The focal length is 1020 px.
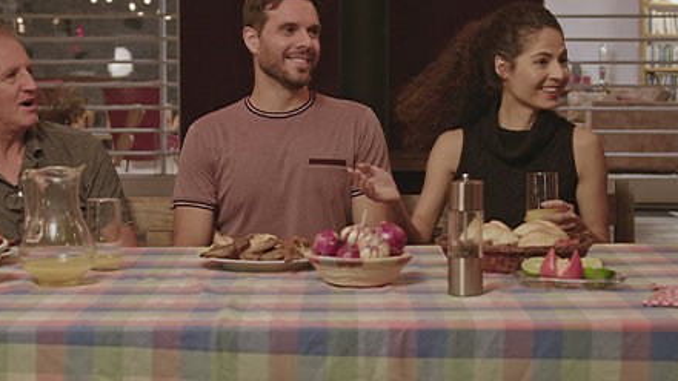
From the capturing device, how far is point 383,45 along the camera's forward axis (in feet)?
16.0

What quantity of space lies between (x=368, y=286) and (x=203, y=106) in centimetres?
356

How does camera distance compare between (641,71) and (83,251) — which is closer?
(83,251)

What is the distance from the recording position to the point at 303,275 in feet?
6.43

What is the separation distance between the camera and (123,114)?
10.0m

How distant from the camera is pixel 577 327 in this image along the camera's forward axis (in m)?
1.54

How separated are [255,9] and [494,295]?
1.37 metres

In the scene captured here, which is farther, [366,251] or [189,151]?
[189,151]

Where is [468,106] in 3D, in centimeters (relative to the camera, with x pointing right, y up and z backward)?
(37, 24, -299)

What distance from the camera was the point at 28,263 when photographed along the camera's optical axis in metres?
1.79

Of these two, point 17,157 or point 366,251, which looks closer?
point 366,251

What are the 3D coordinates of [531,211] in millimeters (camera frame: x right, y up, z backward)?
(409, -45, -2197)

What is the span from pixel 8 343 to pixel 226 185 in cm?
133

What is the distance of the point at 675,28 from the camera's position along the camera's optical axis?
1367 cm

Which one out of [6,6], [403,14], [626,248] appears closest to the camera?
[626,248]

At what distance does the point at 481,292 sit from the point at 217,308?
1.50 ft

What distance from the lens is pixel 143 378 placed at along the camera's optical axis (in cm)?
152

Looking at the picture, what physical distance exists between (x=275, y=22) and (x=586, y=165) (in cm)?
94

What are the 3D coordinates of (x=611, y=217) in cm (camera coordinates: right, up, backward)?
(81, -8, -309)

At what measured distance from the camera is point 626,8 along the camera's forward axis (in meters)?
14.0

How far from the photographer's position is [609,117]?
764 centimetres

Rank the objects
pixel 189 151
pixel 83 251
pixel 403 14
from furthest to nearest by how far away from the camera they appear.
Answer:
1. pixel 403 14
2. pixel 189 151
3. pixel 83 251

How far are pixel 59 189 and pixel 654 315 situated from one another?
3.42 ft
